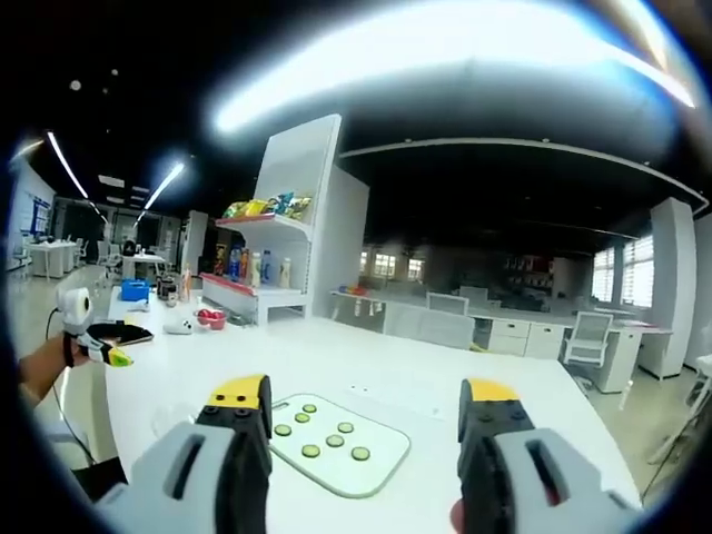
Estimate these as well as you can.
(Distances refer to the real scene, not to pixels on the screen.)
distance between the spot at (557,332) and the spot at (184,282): 3.05 meters
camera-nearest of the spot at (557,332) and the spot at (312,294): the spot at (312,294)
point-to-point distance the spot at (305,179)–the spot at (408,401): 1.34 meters
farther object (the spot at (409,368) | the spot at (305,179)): the spot at (305,179)
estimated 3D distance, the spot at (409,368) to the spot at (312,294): 0.79 meters
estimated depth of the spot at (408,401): 0.52 meters
